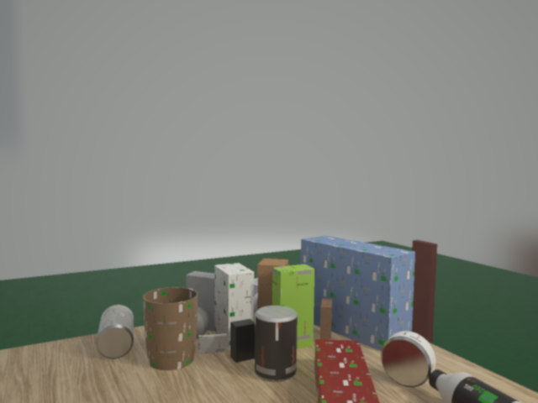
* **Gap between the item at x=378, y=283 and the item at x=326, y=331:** 1.3 centimeters
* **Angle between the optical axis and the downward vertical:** 85 deg
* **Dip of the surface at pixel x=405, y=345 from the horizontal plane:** 89 deg
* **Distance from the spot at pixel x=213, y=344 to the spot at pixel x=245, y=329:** 8.3 centimeters
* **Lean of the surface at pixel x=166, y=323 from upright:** 2 deg
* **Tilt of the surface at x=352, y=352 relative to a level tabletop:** 0 deg
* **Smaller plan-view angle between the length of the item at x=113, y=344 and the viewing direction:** 17 deg
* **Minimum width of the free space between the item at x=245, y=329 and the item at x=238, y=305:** 3.7 centimeters
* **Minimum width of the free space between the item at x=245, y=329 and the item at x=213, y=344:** 2.4 centimeters
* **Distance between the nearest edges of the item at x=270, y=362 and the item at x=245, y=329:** 2.6 centimeters
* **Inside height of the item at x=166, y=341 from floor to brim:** 12.0 centimeters
